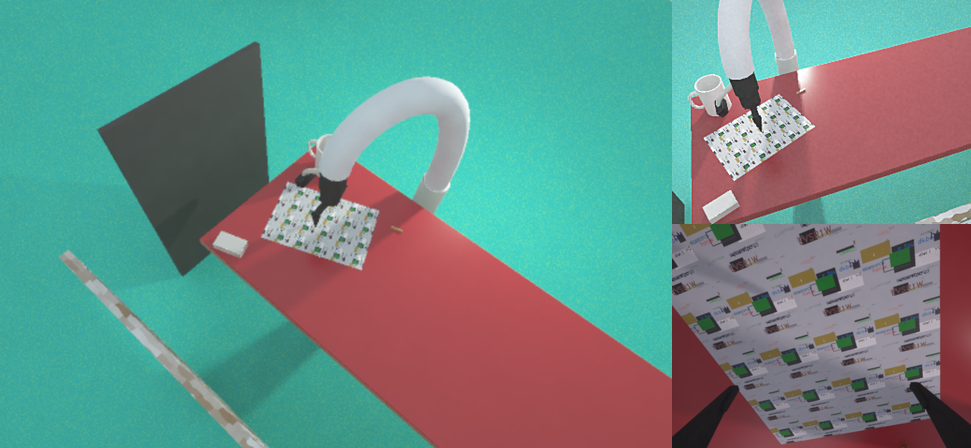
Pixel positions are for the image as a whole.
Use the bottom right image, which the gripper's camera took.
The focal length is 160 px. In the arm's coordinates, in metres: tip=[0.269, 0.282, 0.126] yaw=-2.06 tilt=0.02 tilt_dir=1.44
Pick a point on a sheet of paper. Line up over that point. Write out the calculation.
Sheet of paper: at (816, 318)
Going straight down, the gripper lands at: (824, 343)
Offset right in the picture: about -0.006 m
Offset up in the picture: about 0.025 m
Picture right, in the arm's axes = (cos(yaw), sin(yaw)) = (cos(-2.06), sin(-2.06)) = (-0.470, -0.883)
Picture up, in the arm's axes = (-sin(yaw), cos(yaw)) = (0.883, -0.470)
Move = offset right * picture right + offset up * picture up = -0.006 * (-0.470, -0.883) + 0.025 * (0.883, -0.470) = (0.025, -0.006) m
Goal = tip + move = (0.269, 0.282) + (0.025, -0.006) = (0.294, 0.276) m
Distance to move = sqrt(0.025^2 + (-0.006)^2) = 0.026 m
Lined up before the move (within 0.02 m)? 0.026 >= 0.02, so no
